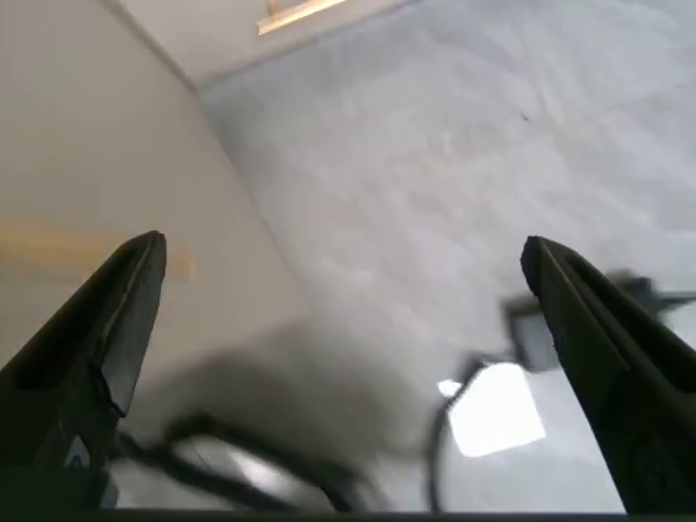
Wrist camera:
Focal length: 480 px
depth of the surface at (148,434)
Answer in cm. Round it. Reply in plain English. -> The camera is separated from the surface at (148,434) by 80cm.
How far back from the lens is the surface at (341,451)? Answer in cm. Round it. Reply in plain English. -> Relative to the camera, the surface at (341,451) sits at a depth of 79cm.
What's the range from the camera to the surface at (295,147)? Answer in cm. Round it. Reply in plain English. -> In this image, the depth of the surface at (295,147) is roughly 79cm.
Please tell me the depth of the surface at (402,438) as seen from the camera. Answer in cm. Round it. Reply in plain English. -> Looking through the camera, the surface at (402,438) is about 78cm away.
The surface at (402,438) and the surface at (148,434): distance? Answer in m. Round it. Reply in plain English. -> A string stretched from the surface at (402,438) to the surface at (148,434) would measure 0.43m.
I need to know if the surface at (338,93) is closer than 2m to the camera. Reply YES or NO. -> YES
